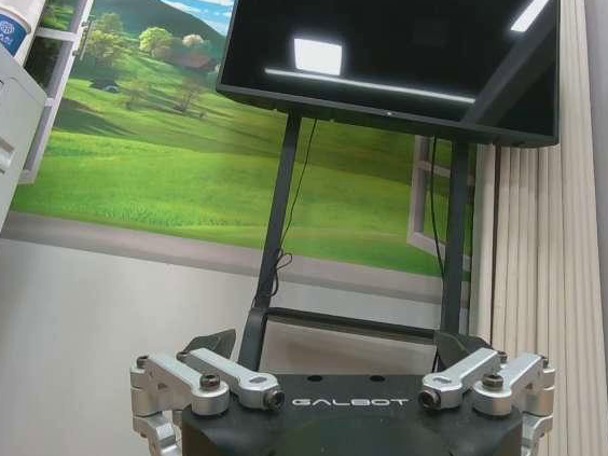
<question>Depth to the spot at x=88, y=425, please. (in m) Tell me briefly.</question>
<answer>The depth is 1.110 metres.</answer>
<question>Estimate the camera's range to the spot at x=591, y=249. (in m) Tell me briefly.</question>
<answer>The depth is 1.172 metres.</answer>
<question>Estimate the distance from the camera to the spot at x=295, y=212. (in m) Tell me briefly.</question>
<answer>Somewhere near 1.293 metres.</answer>
<question>Estimate the distance from the camera to the spot at x=385, y=196. (in m) Tell me briefly.</question>
<answer>The camera is 1.327 metres from the spot at x=385, y=196.</answer>
<question>The spot at x=88, y=425 to the spot at x=273, y=182, how far in m? Tell me briefly.</question>
<answer>Best guess: 0.847 metres.</answer>
